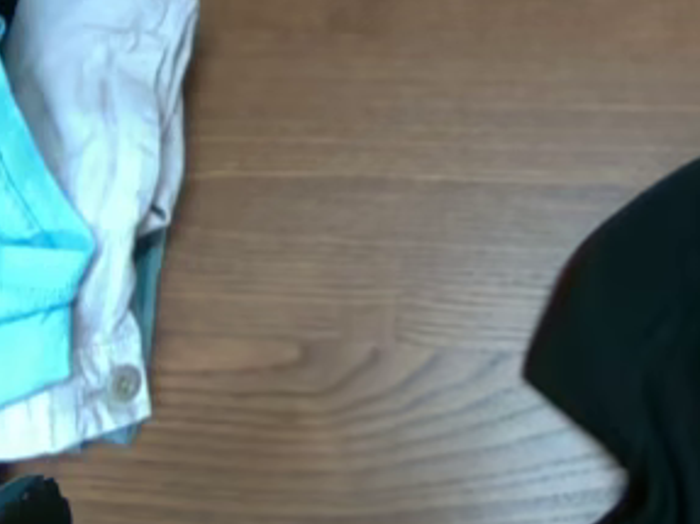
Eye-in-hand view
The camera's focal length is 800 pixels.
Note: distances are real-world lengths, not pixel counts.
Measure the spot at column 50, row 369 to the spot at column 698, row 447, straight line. 29 centimetres.
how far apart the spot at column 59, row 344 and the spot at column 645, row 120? 31 centimetres.
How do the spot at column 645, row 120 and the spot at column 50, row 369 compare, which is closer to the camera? The spot at column 50, row 369.
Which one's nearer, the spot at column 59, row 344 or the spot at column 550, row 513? The spot at column 59, row 344.
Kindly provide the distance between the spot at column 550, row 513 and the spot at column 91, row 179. 26 centimetres.
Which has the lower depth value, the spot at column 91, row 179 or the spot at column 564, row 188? The spot at column 91, row 179.
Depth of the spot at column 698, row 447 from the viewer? 37 centimetres.
